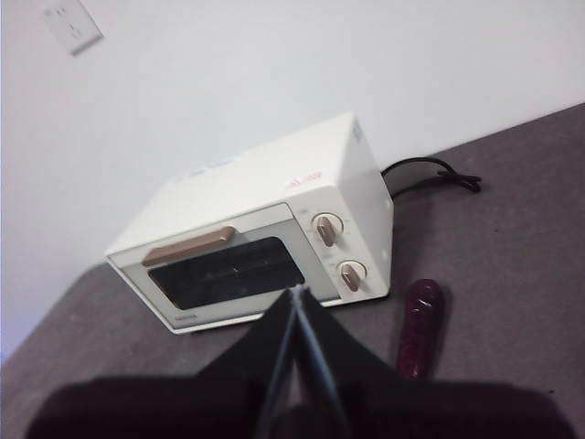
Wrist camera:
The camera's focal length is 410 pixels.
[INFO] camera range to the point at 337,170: 46.5 cm
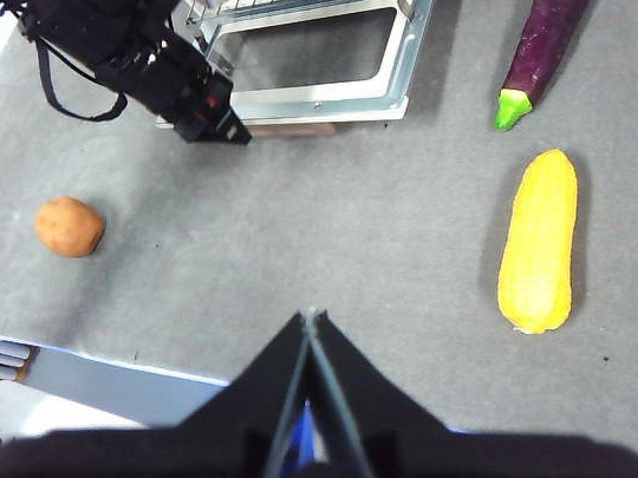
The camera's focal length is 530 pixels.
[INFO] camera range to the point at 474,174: 44.4 cm
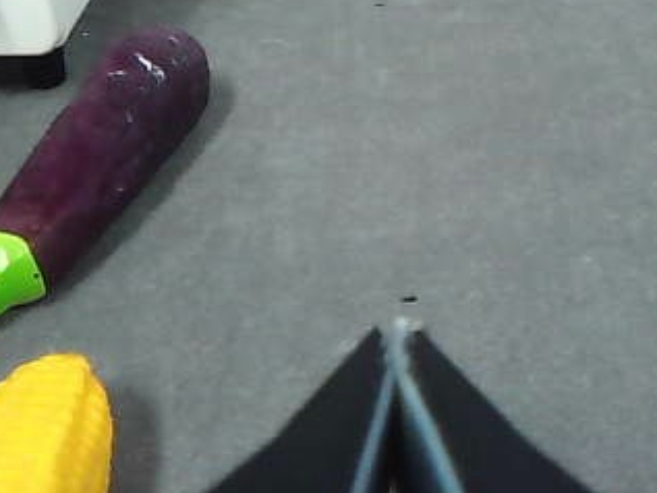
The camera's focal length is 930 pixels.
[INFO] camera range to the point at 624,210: 35.1 cm
